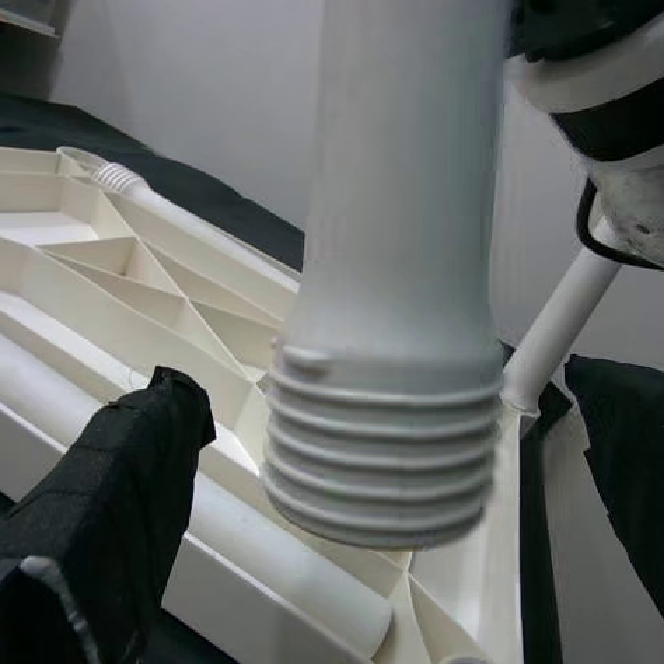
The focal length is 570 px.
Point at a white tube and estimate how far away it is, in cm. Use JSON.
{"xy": [587, 279], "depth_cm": 54.8}
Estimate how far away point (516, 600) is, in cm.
25.8
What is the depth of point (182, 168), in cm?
83.7
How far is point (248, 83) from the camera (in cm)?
86.8
